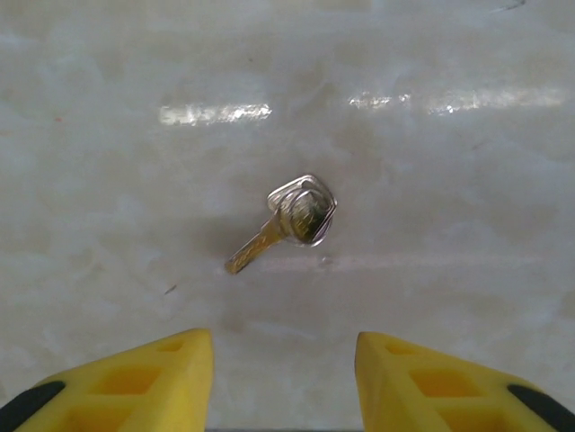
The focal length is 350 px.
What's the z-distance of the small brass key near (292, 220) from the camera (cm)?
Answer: approximately 13.6 centimetres
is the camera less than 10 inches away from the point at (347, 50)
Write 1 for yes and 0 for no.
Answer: 1
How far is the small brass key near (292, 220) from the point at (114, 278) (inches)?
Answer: approximately 3.2 inches
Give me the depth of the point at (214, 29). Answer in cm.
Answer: approximately 12.0 centimetres
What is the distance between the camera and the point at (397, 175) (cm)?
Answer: approximately 13.1 centimetres
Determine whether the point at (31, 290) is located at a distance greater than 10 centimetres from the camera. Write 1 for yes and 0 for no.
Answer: 1
